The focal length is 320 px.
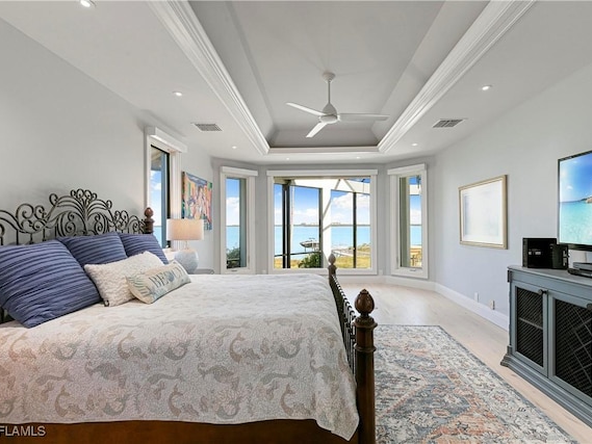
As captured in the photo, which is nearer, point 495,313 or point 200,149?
point 495,313

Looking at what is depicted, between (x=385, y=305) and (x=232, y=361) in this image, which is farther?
(x=385, y=305)

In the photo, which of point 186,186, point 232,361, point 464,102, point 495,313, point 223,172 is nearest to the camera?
point 232,361

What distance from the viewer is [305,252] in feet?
23.2

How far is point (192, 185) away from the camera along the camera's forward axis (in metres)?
4.97

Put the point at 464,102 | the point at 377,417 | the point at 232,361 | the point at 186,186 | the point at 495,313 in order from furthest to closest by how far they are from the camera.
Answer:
the point at 186,186 > the point at 495,313 > the point at 464,102 > the point at 377,417 > the point at 232,361

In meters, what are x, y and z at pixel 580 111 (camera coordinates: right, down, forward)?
(2.39, -0.93, 2.65)

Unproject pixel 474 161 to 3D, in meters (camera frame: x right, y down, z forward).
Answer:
(2.50, -0.84, 4.45)

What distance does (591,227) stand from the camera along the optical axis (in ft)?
7.58

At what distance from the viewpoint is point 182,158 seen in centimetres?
473

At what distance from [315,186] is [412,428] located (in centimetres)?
550

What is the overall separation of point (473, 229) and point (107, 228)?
443 cm

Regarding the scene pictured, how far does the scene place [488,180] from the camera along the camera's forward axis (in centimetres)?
407

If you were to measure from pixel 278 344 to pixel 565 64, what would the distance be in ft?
10.1

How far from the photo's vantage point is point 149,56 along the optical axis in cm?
242

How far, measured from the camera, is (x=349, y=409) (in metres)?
1.39

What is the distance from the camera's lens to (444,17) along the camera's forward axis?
8.10 ft

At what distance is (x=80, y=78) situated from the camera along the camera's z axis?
268cm

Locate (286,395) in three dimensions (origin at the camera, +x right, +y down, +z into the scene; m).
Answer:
(-0.04, 0.75, 1.41)

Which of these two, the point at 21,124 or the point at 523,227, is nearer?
the point at 21,124

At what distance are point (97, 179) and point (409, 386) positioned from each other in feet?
10.2

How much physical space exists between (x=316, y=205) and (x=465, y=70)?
464cm

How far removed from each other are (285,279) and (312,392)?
131 cm
